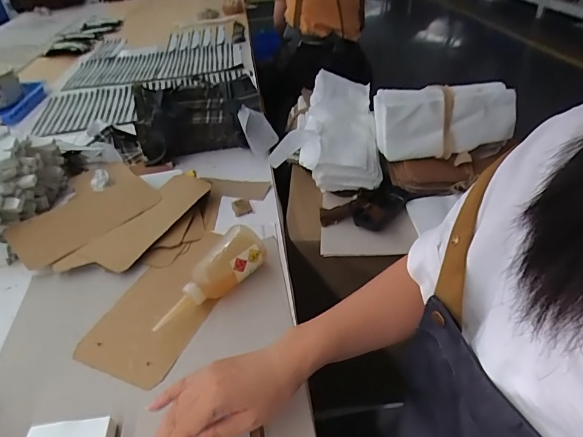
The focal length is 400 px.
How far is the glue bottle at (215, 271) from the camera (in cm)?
52.7
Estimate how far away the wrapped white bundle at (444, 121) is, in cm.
69.9
